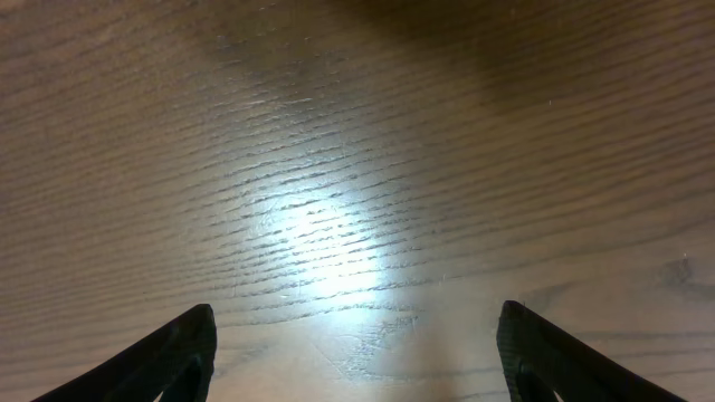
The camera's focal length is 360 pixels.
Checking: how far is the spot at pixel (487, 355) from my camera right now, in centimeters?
Approximately 20.2 centimeters.
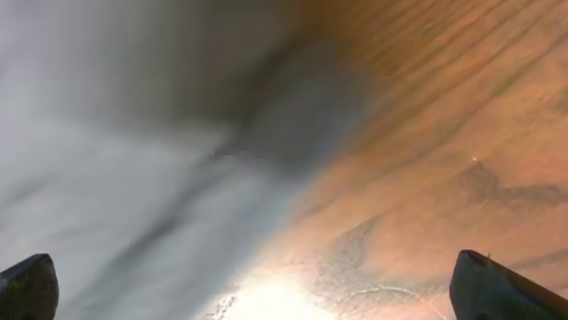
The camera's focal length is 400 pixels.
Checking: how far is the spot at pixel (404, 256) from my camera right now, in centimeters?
Approximately 19.5 centimeters.
